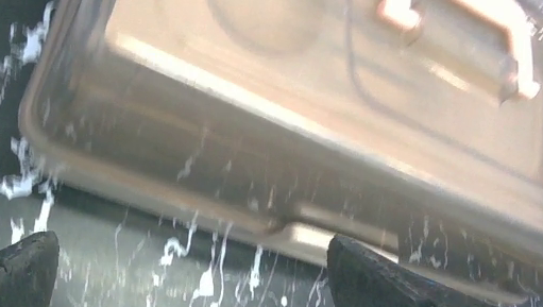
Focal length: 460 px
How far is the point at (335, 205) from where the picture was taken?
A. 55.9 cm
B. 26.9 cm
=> B
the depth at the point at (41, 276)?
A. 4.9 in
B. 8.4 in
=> A
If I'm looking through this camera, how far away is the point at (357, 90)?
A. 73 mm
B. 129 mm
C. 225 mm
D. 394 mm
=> C
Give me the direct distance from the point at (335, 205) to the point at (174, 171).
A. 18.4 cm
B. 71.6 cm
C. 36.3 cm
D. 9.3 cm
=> D
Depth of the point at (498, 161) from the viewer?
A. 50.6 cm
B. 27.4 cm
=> B
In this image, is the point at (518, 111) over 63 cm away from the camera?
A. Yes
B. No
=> B
